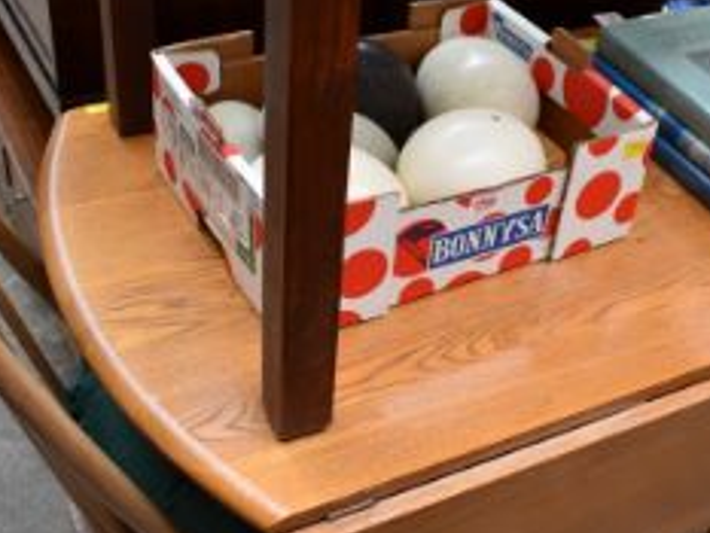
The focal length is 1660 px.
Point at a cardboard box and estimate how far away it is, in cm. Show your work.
Location: (422, 229)
Opposite edges: (159, 156), (641, 175)
Size in pixels = √((641 - 159)² + (175 - 156)²) = 482 px
Physical size ≈ 40.2 cm
Depth = focal length × physical size / size in pixels = 1660 × 40.2 / 482 = 138.4 cm
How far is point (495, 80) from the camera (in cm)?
148.8
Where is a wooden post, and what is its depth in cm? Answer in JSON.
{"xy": [312, 83], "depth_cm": 107.3}
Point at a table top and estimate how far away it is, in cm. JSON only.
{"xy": [479, 327], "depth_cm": 136.4}
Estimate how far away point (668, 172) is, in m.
1.576
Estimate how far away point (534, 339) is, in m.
1.365
